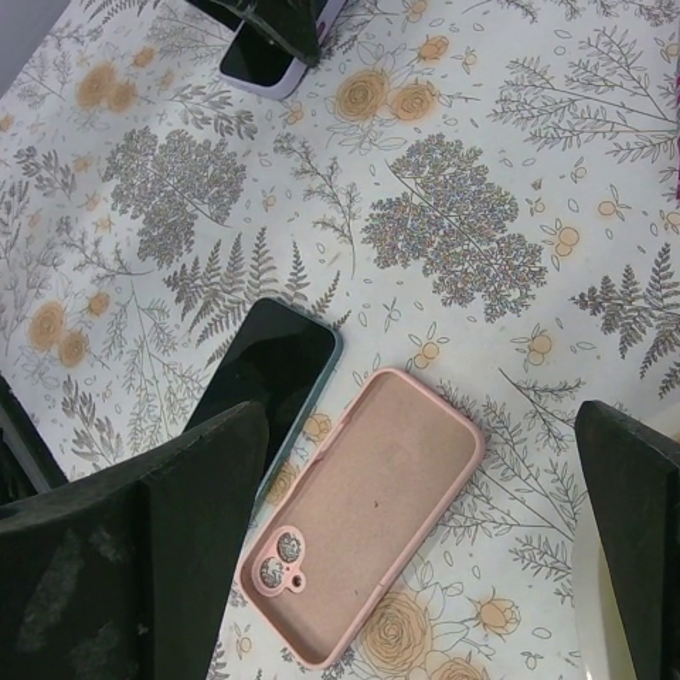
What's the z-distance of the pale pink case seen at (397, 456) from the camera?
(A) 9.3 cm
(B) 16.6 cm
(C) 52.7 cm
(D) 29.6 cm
(D)

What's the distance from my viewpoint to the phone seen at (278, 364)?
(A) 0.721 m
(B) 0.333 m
(B)

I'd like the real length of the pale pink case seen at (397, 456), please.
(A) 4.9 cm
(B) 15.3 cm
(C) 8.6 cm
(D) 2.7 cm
(B)

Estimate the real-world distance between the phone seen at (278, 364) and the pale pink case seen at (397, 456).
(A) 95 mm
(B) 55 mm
(A)

